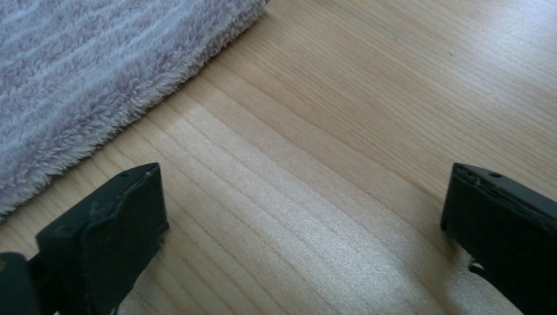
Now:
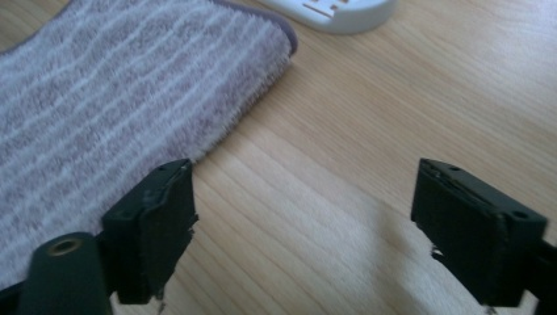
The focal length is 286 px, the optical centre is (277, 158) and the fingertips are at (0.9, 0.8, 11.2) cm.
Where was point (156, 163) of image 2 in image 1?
[102, 100]
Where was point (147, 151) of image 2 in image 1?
[91, 87]
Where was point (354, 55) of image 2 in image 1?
[335, 9]
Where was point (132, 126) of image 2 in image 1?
[76, 62]
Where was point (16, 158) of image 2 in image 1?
out of view
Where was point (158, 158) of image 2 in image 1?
[104, 95]
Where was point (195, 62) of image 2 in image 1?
[158, 0]
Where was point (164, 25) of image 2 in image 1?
out of view
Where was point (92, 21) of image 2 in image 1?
out of view
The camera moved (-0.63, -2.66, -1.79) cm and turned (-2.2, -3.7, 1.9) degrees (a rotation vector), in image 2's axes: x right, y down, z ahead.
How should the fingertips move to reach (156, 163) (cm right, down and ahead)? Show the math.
In image 1: (102, 100)
Lens distortion: small
Without the rotation = (102, 100) rotated by (2.2, 3.7, -1.9) degrees = (123, 96)
Disparity in y = 96 - 163 = -67 px
Pixels from centre = 96 - 158 = -62 px
Depth = (focal length · move down - pixels from centre · move ahead) / disparity = (286 · (-2.66) - (-62) · (-1.79)) / (-67) = (-760.76 - 110.98) / (-67) = -871.74 / (-67) = 13.0 cm
Right of the camera = (x - centre x) · depth / focal length = (156 - 277) · 13.0 / 286 = -5.5 cm
Down from the camera = (y - centre y) · depth / focal length = (163 - 158) · 13.0 / 286 = 0.2 cm
From the fingertips = (right, down, depth) - fingertips = (-5.5, 0.2, 13.0) - (0.9, 0.8, 11.2) = (-6.4, -0.6, 1.8) cm
Would the fingertips close on that exact spot? no
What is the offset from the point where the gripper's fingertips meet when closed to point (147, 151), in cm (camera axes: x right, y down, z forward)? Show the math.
In image 1: (91, 87)
Lens distortion: small
Without the rotation = (91, 87) rotated by (2.2, 3.7, -1.9) degrees = (112, 84)
Disparity in y = 84 - 151 = -67 px
Pixels from centre = 84 - 158 = -74 px
Depth = (focal length · move down - pixels from centre · move ahead) / disparity = (286 · (-2.66) - (-74) · (-1.79)) / (-67) = (-760.76 - 132.46) / (-67) = -893.22 / (-67) = 13.3 cm
Right of the camera = (x - centre x) · depth / focal length = (147 - 277) · 13.3 / 286 = -6.0 cm
Down from the camera = (y - centre y) · depth / focal length = (151 - 158) · 13.3 / 286 = -0.3 cm
From the fingertips = (right, down, depth) - fingertips = (-6.0, -0.3, 13.3) - (0.9, 0.8, 11.2) = (-6.9, -1.1, 2.1) cm
Would the fingertips close on that exact spot? no
